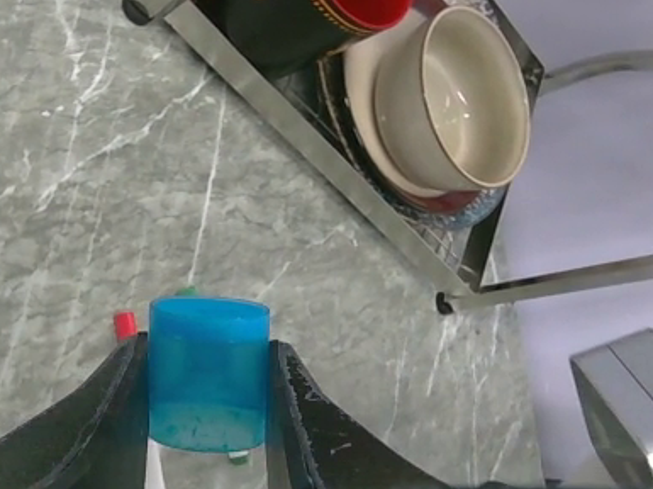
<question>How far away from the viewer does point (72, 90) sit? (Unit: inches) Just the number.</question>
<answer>15.7</answer>
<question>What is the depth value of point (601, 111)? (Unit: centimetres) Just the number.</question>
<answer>75.2</answer>
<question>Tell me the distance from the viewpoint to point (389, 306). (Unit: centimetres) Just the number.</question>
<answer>59.2</answer>
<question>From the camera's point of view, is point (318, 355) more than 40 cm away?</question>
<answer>yep</answer>
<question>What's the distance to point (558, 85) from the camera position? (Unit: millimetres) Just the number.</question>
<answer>746</answer>
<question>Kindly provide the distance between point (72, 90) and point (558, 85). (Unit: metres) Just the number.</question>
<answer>0.534</answer>
